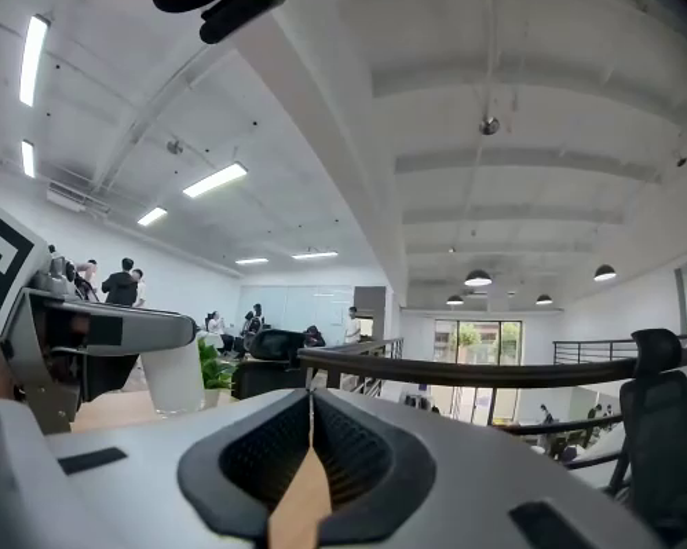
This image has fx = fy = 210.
Prompt: Of point (241, 134) and point (354, 299), which sits deeper in the scene?
(a) point (354, 299)
(b) point (241, 134)
Response: a

Prompt: Tell me how far into the scene point (170, 288) sits, measured from the camera.
(a) 7.49 m
(b) 11.92 m
(c) 18.96 m
(d) 4.71 m
Response: d

Prompt: What distance separates point (148, 167) from point (477, 226)?
(a) 15.35 m
(b) 7.12 m
Response: b

Prompt: distance from point (241, 134) to point (479, 277)?
(a) 4.78 m
(b) 2.49 m
Response: a

Prompt: What is the direct line distance between point (170, 288) and point (255, 165)?
(a) 1.78 m
(b) 2.79 m
(c) 4.36 m
Response: c

